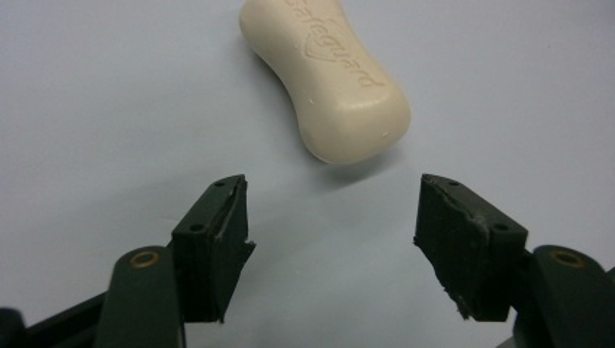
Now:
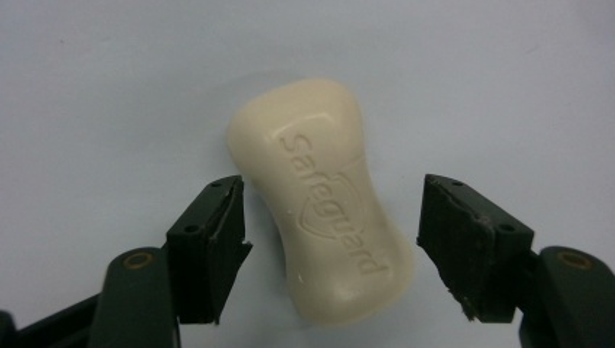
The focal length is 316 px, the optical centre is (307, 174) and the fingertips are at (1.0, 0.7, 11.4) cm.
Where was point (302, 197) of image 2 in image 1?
[304, 33]
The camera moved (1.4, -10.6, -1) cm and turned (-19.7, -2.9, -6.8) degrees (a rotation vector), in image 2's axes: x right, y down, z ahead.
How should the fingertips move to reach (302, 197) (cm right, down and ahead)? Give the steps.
Match in image 1: (304, 33)
Lens distortion: small
Corrected for the turn = (304, 33) rotated by (19.7, 2.9, 6.8) degrees = (350, -127)
Disparity in y = -127 - 197 = -324 px
Pixels from centre = -127 - 174 = -301 px
Depth = (focal length * move down - pixels from centre * move ahead) / disparity = (316 * (-10.6) - (-301) * (-1)) / (-324) = (-3349.6 - 301) / (-324) = -3650.6 / (-324) = 11.3 cm
Right of the camera = (x - centre x) * depth / focal length = (302 - 307) * 11.3 / 316 = -0.2 cm
Down from the camera = (y - centre y) * depth / focal length = (197 - 174) * 11.3 / 316 = 0.8 cm
From the fingertips = (right, down, depth) - fingertips = (-0.2, 0.8, 11.3) - (1.0, 0.7, 11.4) = (-1.2, 0.1, -0.1) cm
Between the fingers? yes
